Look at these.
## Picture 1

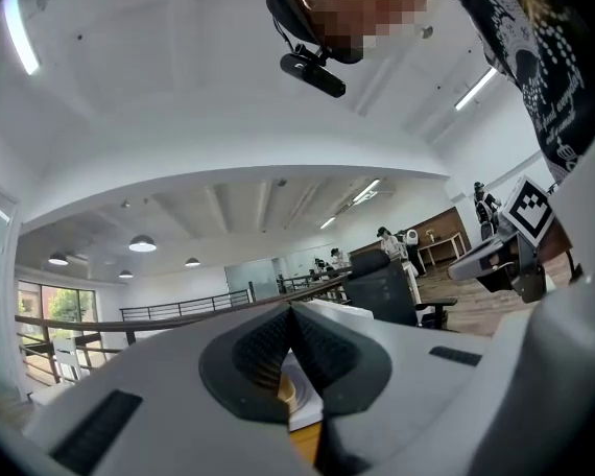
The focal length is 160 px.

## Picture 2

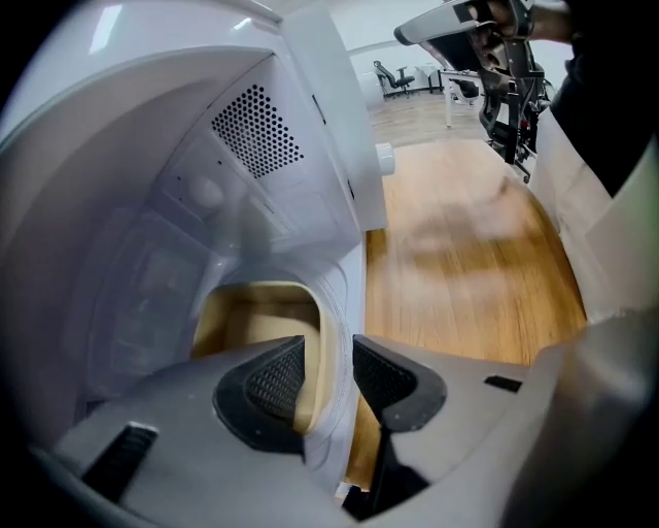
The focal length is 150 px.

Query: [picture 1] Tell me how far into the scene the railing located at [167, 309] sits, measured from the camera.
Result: Depth: 4.2 m.
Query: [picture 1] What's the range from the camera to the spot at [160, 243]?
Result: The depth is 4.7 m.
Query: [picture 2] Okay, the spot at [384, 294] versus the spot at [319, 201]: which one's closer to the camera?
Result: the spot at [319, 201]
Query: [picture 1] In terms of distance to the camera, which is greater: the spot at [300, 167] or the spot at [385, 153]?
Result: That's the spot at [385, 153].
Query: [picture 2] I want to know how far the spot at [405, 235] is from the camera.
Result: Somewhere near 0.2 m.
